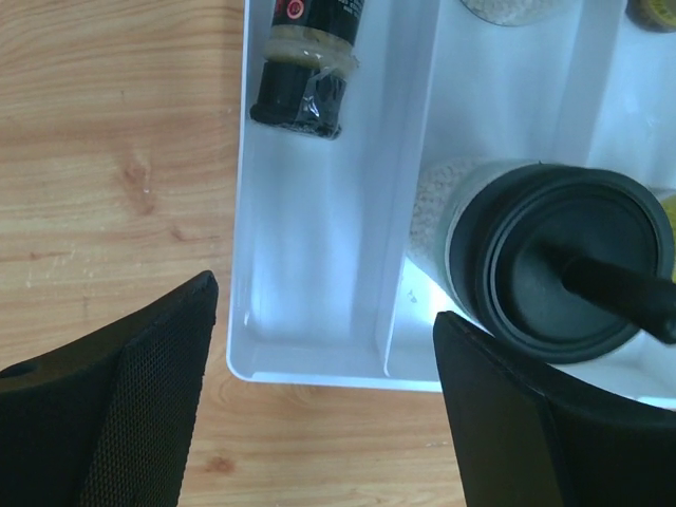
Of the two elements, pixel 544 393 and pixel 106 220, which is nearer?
pixel 544 393

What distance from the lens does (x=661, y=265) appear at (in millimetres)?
135

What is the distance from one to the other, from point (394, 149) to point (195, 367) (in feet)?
0.502

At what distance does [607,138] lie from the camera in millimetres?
240

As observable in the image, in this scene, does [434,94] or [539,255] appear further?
[434,94]

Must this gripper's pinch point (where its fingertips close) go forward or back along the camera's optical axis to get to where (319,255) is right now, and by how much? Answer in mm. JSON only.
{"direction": "forward", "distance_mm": 95}

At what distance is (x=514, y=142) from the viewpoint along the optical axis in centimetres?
23.7

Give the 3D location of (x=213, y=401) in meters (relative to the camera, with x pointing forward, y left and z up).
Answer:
(0.261, 0.072, -0.086)

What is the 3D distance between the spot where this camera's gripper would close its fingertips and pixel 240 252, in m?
0.086

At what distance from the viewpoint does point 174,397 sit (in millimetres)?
110

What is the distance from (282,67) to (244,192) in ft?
0.192

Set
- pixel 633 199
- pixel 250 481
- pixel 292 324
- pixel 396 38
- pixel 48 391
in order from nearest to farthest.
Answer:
1. pixel 48 391
2. pixel 633 199
3. pixel 396 38
4. pixel 292 324
5. pixel 250 481

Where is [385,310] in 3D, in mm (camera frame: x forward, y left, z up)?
(239, -24, -30)

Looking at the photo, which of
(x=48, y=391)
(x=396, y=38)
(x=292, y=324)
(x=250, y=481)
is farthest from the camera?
(x=250, y=481)

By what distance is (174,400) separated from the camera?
110 mm

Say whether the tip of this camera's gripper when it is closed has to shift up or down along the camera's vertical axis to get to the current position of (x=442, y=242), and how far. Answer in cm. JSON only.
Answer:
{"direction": "up", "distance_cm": 2.4}

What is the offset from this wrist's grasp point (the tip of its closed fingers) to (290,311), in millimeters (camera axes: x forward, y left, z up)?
(101, 22, -12)

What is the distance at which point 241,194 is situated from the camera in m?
0.202

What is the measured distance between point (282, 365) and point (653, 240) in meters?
0.161

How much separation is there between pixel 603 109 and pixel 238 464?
28.3 centimetres

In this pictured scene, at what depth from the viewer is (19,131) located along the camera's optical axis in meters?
0.220

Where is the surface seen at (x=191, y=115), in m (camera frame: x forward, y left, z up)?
(0.225, 0.073, 0.068)

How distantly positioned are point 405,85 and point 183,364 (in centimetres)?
17.4

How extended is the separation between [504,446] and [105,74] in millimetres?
230

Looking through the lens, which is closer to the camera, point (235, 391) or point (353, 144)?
point (353, 144)

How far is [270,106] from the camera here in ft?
0.621

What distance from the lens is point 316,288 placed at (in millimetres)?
248
